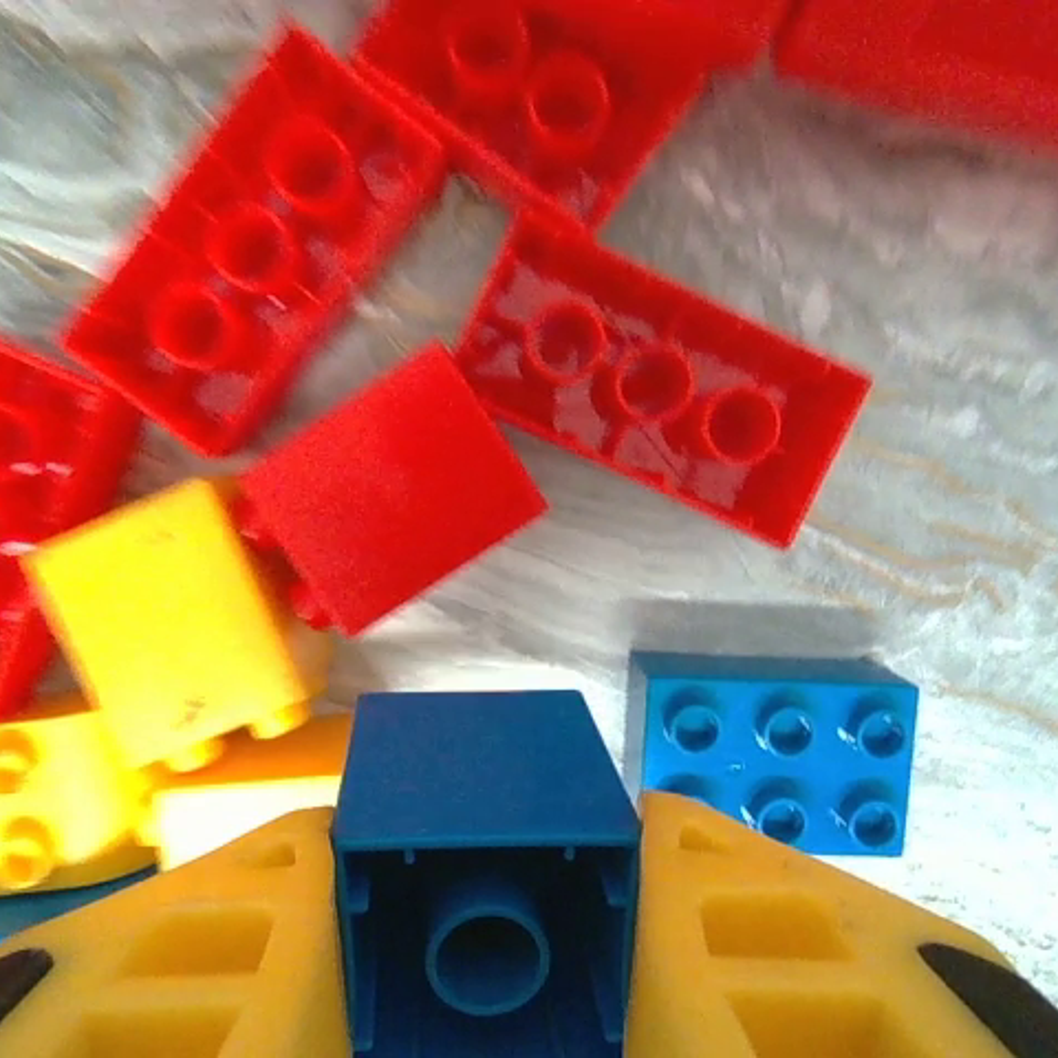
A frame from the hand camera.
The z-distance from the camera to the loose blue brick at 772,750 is 5.7 inches.
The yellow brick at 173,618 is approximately 1.4 inches in width.
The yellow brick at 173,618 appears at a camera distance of 5.3 inches.
